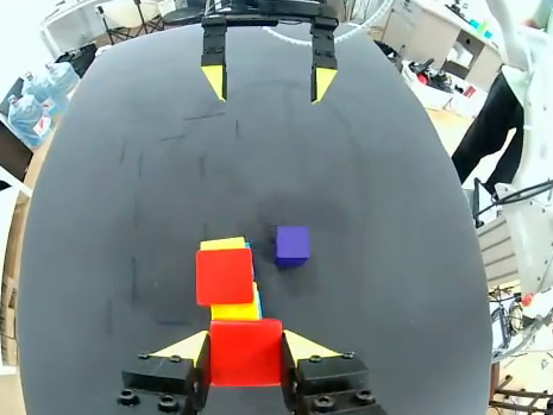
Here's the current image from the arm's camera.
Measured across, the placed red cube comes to 3.0 centimeters.
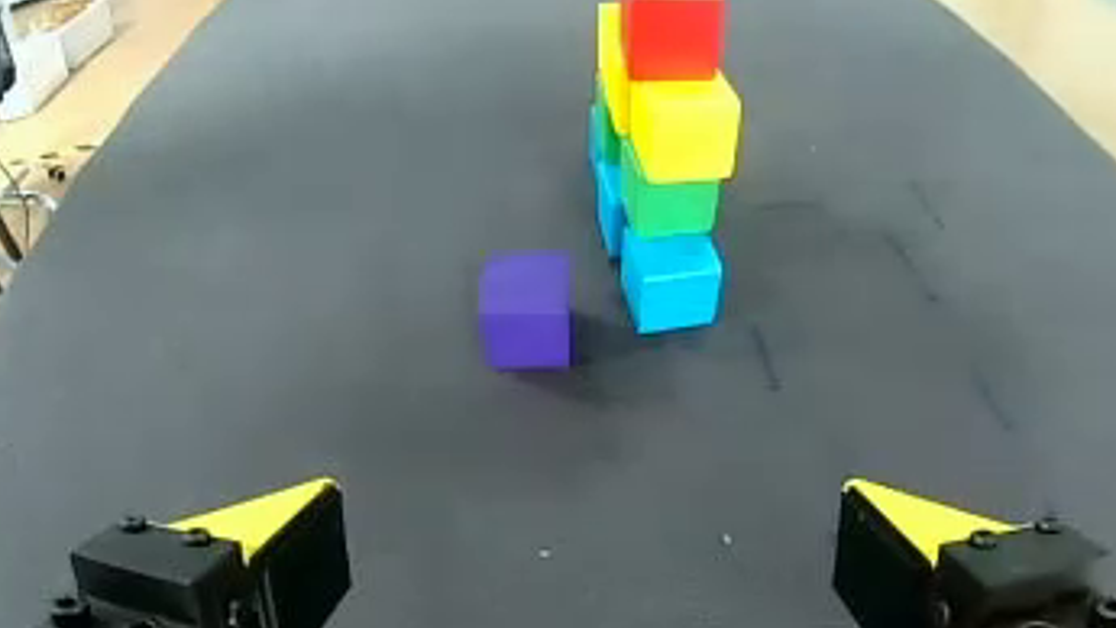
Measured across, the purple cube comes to 3.0 centimeters.
